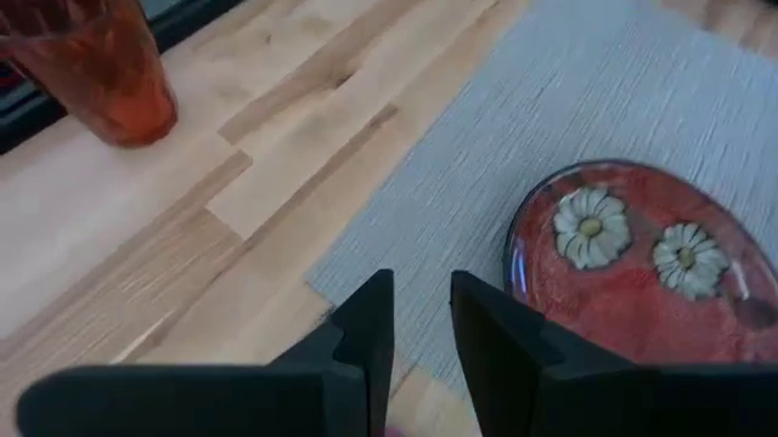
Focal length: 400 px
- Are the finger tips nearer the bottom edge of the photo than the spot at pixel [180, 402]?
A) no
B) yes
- A)
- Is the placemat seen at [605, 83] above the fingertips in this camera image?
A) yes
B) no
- A)
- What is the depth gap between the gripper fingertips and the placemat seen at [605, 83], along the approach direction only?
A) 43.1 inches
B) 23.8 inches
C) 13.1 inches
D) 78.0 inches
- C)
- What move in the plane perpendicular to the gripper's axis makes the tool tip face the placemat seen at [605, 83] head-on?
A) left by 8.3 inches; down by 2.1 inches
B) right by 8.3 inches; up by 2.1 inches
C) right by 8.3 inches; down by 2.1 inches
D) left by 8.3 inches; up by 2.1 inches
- B)
